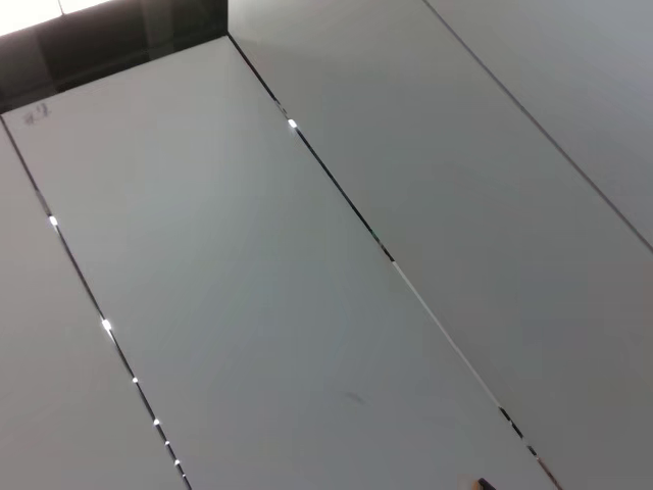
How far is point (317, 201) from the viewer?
0.971 m

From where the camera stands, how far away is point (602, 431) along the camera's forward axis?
2.644 feet

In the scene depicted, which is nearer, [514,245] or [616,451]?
[616,451]

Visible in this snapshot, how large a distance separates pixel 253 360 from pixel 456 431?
0.937 feet

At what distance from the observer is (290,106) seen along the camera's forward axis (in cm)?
106.2

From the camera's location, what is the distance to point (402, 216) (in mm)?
940

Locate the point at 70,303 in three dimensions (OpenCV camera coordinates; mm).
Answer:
(-363, 79, 861)

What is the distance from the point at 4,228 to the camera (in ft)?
2.963

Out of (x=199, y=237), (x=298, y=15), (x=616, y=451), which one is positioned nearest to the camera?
(x=616, y=451)

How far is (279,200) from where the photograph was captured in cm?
96.9

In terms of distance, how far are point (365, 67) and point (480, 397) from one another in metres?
0.573

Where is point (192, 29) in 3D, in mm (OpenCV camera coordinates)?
(-585, -901, 2580)

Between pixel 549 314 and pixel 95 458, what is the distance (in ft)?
2.076

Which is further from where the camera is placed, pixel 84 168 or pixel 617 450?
pixel 84 168

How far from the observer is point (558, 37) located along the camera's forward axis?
102.9 cm

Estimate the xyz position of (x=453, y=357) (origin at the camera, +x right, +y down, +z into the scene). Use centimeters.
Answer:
(16.7, 15.5, 86.1)

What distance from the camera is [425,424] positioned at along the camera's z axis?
0.820 metres

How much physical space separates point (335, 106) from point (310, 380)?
0.448m

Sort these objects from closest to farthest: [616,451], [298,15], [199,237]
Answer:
[616,451] < [199,237] < [298,15]

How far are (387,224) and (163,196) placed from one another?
34.7 cm

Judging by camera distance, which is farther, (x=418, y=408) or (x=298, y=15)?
(x=298, y=15)

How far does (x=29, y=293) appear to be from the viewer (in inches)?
33.89

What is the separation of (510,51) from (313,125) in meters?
0.367
